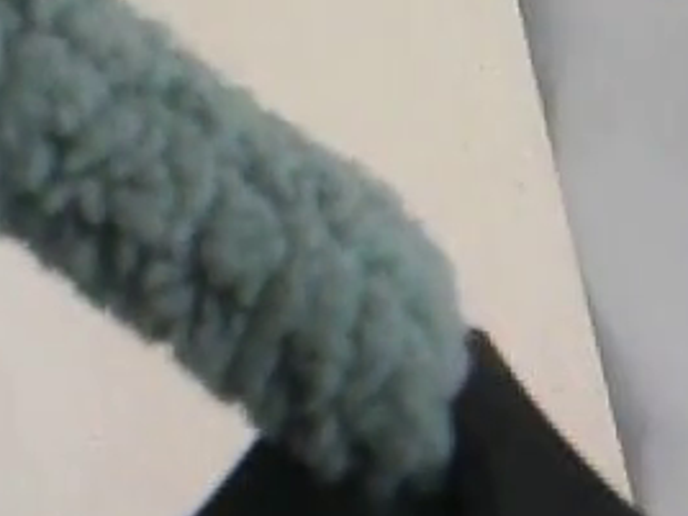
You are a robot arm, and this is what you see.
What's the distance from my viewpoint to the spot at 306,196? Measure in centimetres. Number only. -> 10.0
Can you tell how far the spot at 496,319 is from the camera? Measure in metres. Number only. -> 0.463
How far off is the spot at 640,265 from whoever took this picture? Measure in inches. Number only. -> 18.7
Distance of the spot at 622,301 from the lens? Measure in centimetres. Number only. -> 48.8
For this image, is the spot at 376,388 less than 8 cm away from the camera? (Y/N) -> N
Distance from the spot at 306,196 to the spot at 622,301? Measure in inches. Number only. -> 15.9
